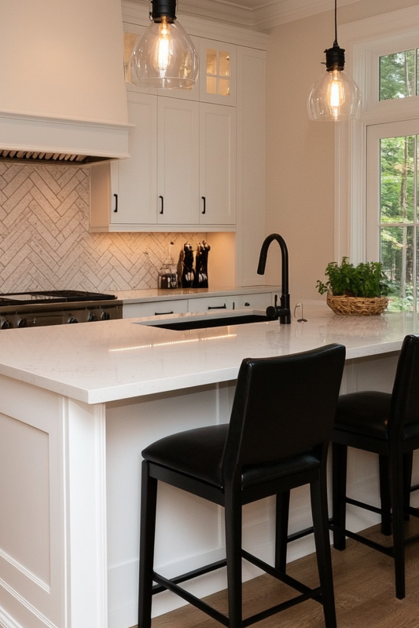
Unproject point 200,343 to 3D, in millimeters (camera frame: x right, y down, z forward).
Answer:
(-29, 98, 2513)

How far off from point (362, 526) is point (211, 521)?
2.76 ft

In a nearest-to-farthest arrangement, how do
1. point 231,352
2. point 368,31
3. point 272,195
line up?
1. point 231,352
2. point 368,31
3. point 272,195

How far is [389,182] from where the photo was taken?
476cm

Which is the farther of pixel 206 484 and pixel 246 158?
pixel 246 158

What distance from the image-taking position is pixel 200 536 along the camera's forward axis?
8.25 ft

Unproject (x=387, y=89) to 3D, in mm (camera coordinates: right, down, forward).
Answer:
(1176, -1484, 4728)

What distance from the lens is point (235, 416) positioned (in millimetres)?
1910

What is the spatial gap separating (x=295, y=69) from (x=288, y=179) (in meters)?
0.80

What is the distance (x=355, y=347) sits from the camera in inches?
96.2

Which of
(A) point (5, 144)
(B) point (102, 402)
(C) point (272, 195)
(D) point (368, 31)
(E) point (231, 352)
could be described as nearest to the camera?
(B) point (102, 402)

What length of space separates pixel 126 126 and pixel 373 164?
1667 millimetres

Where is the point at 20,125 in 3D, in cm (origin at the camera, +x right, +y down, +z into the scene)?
(-104, -104, 397)

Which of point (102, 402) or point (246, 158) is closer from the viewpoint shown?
point (102, 402)

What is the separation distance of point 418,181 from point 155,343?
2.70m

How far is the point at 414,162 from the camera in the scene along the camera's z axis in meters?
4.58

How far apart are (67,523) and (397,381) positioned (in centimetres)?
113

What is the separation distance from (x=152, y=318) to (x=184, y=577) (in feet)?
4.42

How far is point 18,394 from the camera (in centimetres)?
212

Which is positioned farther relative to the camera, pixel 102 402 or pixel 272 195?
pixel 272 195

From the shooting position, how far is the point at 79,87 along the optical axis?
422 cm

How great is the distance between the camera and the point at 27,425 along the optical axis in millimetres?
2085

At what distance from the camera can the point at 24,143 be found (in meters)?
3.99
